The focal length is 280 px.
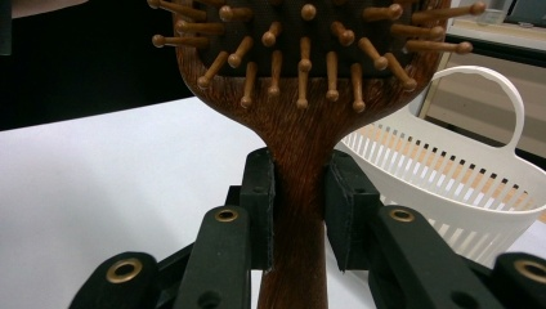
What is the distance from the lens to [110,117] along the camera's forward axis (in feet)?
1.410

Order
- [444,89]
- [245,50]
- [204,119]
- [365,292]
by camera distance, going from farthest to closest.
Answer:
[444,89]
[204,119]
[365,292]
[245,50]

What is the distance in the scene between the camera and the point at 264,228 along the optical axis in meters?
0.073

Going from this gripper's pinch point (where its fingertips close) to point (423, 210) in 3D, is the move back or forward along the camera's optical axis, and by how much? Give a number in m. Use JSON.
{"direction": "forward", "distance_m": 0.057}

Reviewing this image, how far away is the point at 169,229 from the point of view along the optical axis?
25.6 cm

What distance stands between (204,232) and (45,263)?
0.233 metres

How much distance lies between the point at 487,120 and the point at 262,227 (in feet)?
4.762

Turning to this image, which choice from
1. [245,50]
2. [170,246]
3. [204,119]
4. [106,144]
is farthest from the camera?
[204,119]

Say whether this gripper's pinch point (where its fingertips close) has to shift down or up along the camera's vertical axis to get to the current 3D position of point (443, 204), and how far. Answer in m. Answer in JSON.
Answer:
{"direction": "down", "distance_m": 0.023}

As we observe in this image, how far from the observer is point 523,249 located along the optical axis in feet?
0.905

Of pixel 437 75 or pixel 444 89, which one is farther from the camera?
pixel 444 89

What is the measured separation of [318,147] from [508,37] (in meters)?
1.242

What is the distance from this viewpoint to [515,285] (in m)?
0.053

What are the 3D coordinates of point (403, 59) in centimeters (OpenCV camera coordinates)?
(3.6, -2.6, 7.7)

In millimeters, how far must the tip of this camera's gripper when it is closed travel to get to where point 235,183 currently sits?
217

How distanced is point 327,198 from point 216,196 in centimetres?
22.8

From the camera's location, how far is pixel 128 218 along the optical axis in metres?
0.263

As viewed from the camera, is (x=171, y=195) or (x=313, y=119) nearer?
(x=313, y=119)

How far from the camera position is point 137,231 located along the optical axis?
0.823ft

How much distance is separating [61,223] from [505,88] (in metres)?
0.385

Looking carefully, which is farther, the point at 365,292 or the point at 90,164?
the point at 90,164

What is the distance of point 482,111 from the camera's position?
1.184 meters

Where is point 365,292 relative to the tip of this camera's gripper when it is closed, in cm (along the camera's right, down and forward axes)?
(6.5, 10.3, 10.8)

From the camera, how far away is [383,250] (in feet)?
0.208

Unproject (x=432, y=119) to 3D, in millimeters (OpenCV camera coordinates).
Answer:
(799, -175, 1394)

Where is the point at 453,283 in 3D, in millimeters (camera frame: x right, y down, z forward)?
(31, 22, 48)

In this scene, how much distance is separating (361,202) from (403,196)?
0.119 meters
